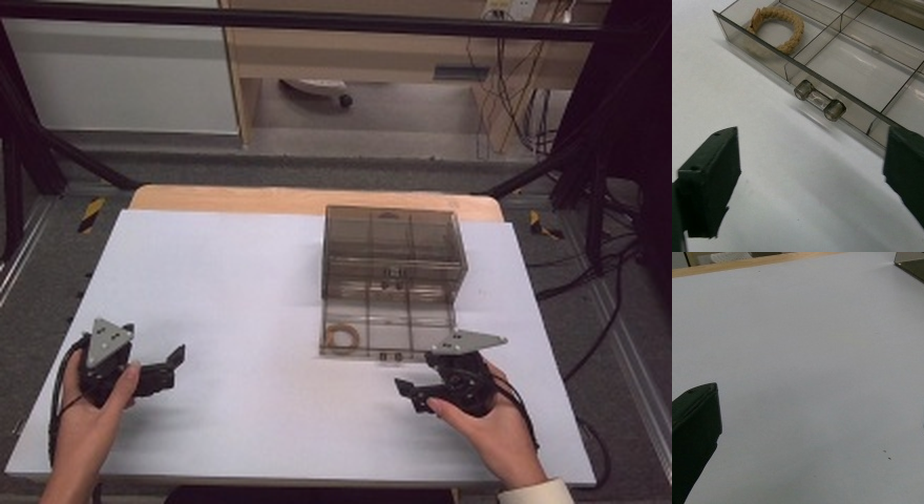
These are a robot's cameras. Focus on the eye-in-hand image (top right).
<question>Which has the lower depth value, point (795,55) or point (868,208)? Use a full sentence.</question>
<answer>Looking at point (795,55) and point (868,208), the camera sits closer to point (868,208).</answer>
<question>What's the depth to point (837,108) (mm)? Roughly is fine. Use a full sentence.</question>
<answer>Point (837,108) is at a depth of 140 mm.</answer>
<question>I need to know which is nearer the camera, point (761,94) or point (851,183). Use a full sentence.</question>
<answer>Of point (851,183) and point (761,94), the one nearer the lens is point (851,183).</answer>
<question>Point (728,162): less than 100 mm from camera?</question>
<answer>Yes.</answer>
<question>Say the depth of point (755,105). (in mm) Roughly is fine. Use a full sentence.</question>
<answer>From the viewpoint of this photo, point (755,105) is 169 mm away.</answer>
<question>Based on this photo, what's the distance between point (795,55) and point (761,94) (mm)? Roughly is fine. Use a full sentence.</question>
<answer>In the real scene, point (795,55) and point (761,94) are separated by 46 mm, point to point.</answer>
